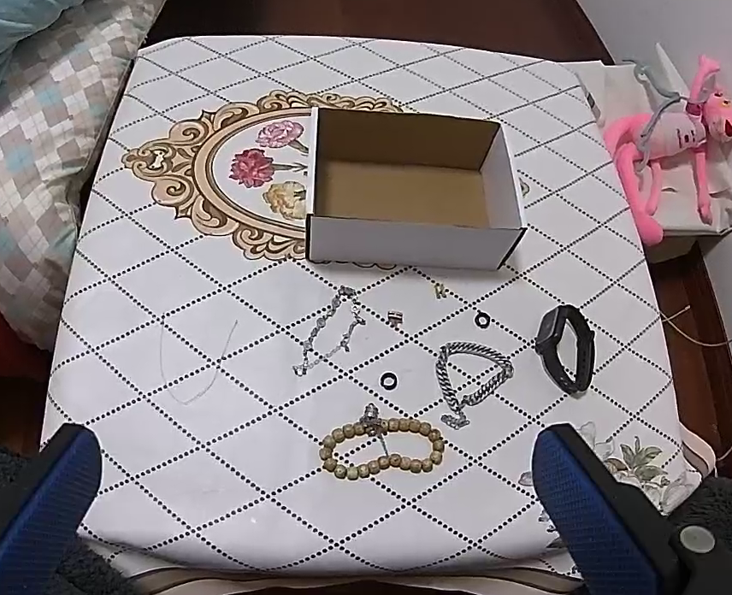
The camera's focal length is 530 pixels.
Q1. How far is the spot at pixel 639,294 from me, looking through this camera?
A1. 485 millimetres

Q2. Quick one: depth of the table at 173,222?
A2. 458 millimetres

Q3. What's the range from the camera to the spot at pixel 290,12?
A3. 1285 millimetres

